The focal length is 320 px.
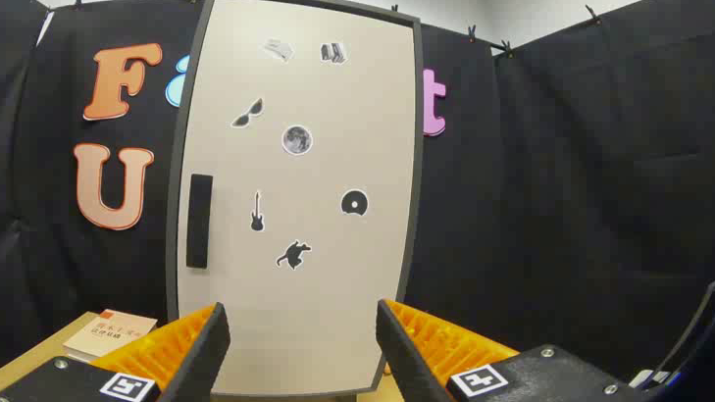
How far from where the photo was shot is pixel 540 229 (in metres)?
0.97

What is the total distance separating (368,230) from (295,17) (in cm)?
40.0

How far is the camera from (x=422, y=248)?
110.5 cm

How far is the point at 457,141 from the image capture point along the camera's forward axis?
1.12 metres

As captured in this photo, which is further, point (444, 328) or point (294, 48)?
point (294, 48)

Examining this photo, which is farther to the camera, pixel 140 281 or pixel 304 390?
pixel 140 281

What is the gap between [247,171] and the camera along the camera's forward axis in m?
0.42

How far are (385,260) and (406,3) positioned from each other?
1.32 metres

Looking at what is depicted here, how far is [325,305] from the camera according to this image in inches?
18.72

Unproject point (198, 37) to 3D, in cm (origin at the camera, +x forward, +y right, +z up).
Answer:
(37.1, -22.4, 27.5)

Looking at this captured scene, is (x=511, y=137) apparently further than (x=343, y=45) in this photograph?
Yes

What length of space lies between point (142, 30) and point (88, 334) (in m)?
1.12

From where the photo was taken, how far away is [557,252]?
889 millimetres

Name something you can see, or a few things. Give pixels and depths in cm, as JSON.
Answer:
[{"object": "book", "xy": [112, 333], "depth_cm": 52.0}, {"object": "black handle", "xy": [199, 221], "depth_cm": 38.4}, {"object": "shoe cabinet", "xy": [298, 200], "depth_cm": 44.5}]

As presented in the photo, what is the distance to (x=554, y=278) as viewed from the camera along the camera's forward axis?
2.894 ft

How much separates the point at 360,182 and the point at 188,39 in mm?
882

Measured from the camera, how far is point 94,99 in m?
0.75

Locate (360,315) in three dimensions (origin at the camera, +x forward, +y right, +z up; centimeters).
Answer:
(49.9, 1.1, -21.4)
